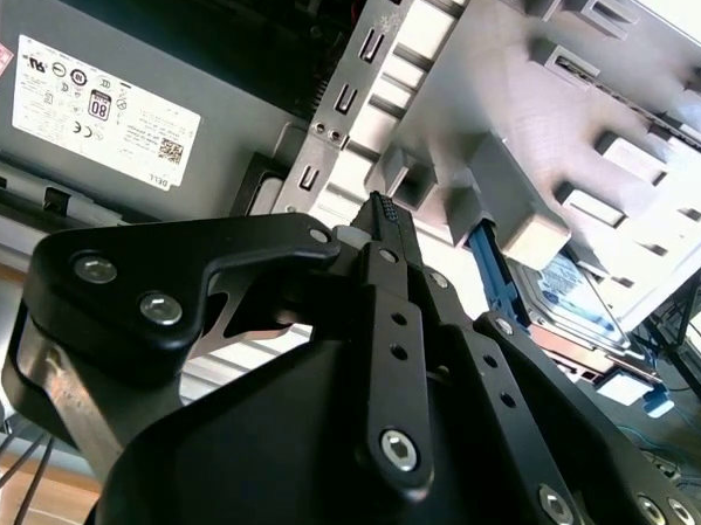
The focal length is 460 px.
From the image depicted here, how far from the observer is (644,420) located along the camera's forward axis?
170.5 centimetres

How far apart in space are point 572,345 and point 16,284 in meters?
0.48

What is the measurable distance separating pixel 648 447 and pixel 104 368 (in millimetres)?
2201

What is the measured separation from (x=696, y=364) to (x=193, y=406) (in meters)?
1.34

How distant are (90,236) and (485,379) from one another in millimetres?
75

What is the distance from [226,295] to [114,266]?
0.02 m

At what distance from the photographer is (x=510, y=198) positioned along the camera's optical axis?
266 mm

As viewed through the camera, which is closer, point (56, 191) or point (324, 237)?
point (324, 237)

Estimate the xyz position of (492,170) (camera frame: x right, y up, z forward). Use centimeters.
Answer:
(9.7, 6.3, 31.6)

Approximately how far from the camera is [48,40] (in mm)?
184

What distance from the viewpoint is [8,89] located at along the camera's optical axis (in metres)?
0.20

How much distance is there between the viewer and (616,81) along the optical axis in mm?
322

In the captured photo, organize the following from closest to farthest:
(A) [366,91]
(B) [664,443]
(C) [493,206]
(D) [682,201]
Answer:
(A) [366,91], (C) [493,206], (D) [682,201], (B) [664,443]

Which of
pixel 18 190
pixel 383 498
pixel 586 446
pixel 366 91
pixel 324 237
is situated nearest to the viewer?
pixel 383 498

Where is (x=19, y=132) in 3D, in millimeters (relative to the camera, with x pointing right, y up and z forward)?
(-150, 59, 206)

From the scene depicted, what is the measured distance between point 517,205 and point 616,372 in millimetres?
119

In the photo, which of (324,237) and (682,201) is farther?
(682,201)

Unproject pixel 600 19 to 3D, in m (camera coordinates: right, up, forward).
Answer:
(0.156, 0.151, 0.282)

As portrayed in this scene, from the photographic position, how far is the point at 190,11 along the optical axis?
0.27m

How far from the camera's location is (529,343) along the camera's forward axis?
114 mm

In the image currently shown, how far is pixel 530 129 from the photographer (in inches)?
13.56

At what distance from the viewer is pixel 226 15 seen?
30.1 cm
